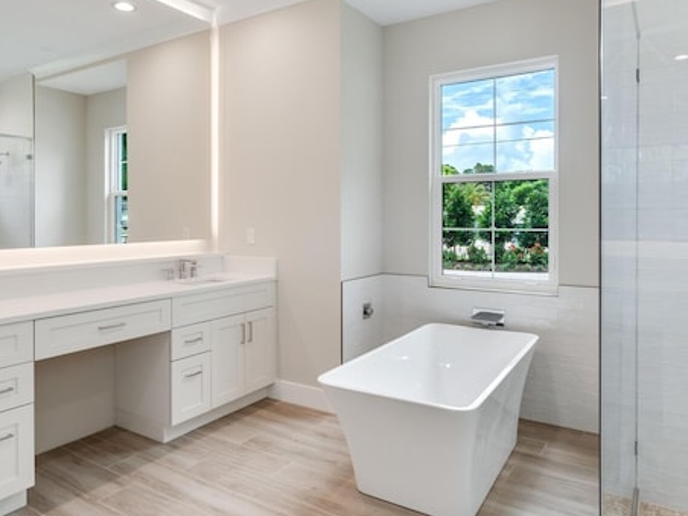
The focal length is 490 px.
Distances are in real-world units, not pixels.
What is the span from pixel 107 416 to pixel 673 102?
345 cm

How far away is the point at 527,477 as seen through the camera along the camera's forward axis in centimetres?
249

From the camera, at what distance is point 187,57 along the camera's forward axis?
3.47 metres

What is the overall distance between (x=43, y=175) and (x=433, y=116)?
8.17 ft

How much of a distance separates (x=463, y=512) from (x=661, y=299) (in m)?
1.27

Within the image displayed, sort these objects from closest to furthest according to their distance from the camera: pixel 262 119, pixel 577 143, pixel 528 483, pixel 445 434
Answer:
pixel 445 434 < pixel 528 483 < pixel 577 143 < pixel 262 119

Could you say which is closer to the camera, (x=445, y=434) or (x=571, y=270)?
(x=445, y=434)

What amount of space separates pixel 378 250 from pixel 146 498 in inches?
82.3

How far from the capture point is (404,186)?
3.58m

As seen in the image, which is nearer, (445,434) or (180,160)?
(445,434)

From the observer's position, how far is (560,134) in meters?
2.99

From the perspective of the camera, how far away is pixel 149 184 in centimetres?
332

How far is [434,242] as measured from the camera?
3.50m

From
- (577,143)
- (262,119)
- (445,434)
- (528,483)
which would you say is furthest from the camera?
(262,119)

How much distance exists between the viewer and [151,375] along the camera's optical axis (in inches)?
113

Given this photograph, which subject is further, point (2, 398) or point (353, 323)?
point (353, 323)

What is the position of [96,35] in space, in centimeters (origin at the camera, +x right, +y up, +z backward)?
(-151, 135, -291)

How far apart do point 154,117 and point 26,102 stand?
33.0 inches

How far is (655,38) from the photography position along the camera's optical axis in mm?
2150

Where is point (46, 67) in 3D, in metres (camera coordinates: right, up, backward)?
(-1.66, 1.06, -2.67)

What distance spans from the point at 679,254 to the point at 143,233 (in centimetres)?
303

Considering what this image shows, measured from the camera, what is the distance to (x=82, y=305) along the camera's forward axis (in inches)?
92.0

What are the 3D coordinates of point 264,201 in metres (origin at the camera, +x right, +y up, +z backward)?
(-0.57, 0.41, -3.50)
